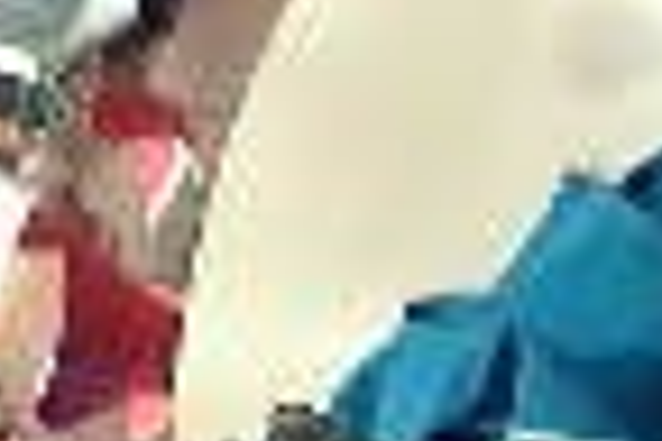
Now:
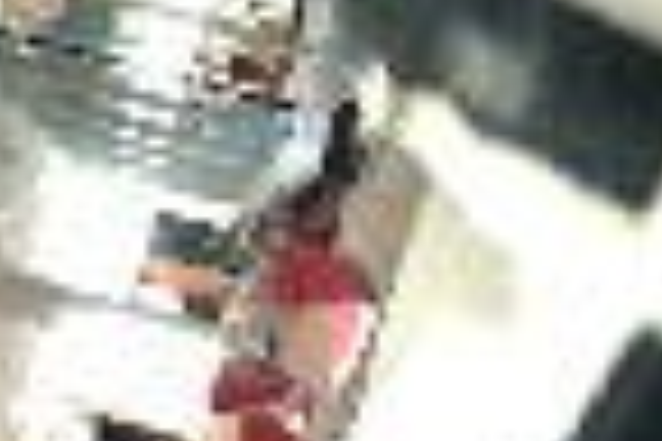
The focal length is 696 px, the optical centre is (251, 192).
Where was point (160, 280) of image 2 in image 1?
out of view
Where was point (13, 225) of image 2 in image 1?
out of view
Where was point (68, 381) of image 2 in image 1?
out of view
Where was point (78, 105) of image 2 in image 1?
out of view
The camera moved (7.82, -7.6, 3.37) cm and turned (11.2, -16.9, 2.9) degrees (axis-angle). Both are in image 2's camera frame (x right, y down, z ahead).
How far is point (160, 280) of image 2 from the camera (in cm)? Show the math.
Match in image 1: out of view, so can't triangulate
Depth: about 568.1 cm
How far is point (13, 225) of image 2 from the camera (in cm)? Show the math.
Match in image 1: out of view, so can't triangulate
Depth: about 558.4 cm
